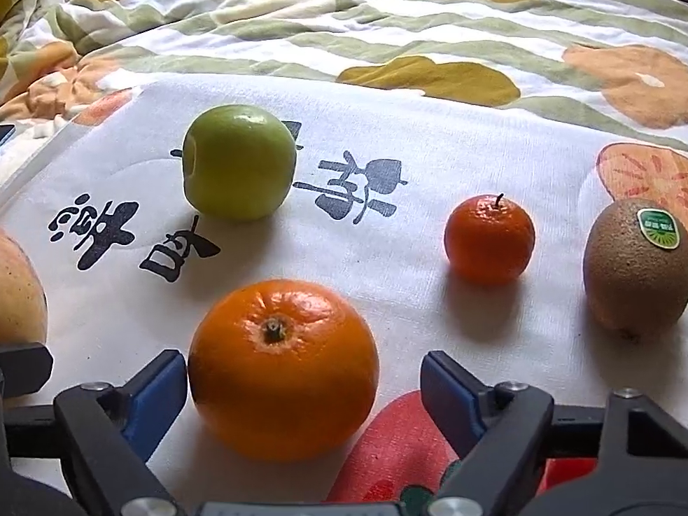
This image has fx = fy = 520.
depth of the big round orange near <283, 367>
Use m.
~0.139 m
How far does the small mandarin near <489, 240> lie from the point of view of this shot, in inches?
~7.4 in
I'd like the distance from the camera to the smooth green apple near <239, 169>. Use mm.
~219 mm
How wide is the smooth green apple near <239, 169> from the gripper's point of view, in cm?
~5.1 cm
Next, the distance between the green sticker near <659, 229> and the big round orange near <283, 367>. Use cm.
~14.8 cm
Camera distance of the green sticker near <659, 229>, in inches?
~6.4 in
